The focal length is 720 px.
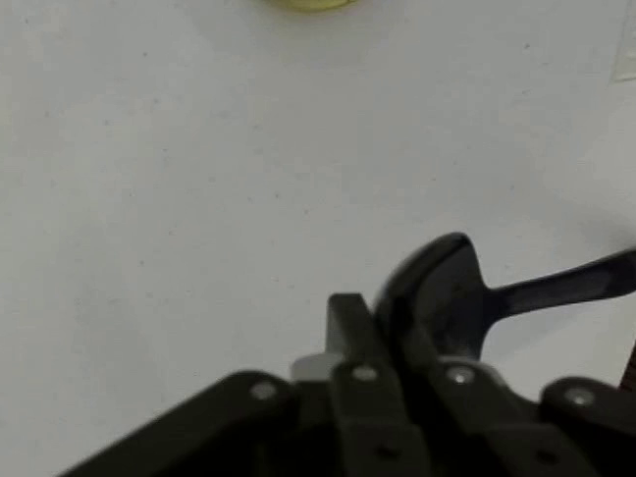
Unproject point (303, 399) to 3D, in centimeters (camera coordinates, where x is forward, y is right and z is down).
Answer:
(12.6, -0.3, 2.8)

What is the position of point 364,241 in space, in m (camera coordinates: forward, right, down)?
(0.307, 0.019, 0.002)

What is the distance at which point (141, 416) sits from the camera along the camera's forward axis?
1.044ft

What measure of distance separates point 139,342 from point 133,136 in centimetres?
9.2

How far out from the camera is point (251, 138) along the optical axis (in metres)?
0.27

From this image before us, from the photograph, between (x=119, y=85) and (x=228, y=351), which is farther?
(x=228, y=351)

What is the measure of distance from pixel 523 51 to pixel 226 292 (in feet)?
0.49

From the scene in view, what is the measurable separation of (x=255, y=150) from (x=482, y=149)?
3.71 inches

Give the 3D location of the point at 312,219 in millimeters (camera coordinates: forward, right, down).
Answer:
(296, -3, -8)

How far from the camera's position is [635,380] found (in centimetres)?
48.4

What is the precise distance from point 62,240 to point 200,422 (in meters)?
0.18

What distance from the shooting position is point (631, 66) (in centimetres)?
30.5

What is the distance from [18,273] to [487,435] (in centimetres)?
21.9

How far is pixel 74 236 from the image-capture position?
0.27 m

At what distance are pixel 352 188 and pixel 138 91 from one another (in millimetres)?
94

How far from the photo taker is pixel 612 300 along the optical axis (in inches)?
14.23

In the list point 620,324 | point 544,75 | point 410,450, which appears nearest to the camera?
point 410,450

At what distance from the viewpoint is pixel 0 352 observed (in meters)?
0.29

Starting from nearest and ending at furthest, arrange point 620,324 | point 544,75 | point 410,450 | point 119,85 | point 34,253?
1. point 410,450
2. point 119,85
3. point 34,253
4. point 544,75
5. point 620,324

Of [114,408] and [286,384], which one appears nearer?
[286,384]

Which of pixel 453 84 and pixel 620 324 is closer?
pixel 453 84

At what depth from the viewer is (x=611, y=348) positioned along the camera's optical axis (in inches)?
14.84

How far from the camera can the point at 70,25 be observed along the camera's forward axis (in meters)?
0.24
